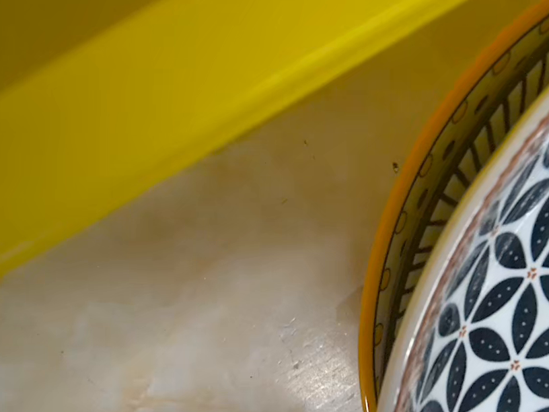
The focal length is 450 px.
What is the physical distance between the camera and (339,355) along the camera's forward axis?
15.8cm

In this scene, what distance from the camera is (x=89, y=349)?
0.523 ft

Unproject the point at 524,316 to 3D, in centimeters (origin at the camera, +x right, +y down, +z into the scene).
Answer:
(7.4, 3.0, 12.0)

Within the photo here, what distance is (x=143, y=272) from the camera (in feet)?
0.508

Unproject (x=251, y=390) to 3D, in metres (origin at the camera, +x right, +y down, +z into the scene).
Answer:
(-0.008, 0.061, 0.161)

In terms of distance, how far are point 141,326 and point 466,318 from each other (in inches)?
4.10

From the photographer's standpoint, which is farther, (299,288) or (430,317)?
(299,288)

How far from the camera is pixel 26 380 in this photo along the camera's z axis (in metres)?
0.162

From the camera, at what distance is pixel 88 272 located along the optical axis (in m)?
0.155

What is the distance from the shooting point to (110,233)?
0.153 m

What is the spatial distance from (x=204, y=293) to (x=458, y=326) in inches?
3.27

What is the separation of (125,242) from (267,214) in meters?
0.044

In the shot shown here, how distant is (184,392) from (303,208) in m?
0.073

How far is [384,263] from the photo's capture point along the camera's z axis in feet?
0.329

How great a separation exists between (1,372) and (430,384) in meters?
0.135

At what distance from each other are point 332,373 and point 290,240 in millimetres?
49

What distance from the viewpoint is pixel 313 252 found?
5.99 inches

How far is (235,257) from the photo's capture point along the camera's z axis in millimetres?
153

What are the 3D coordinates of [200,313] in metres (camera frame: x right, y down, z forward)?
(-0.023, 0.034, 0.157)

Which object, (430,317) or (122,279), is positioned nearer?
(430,317)
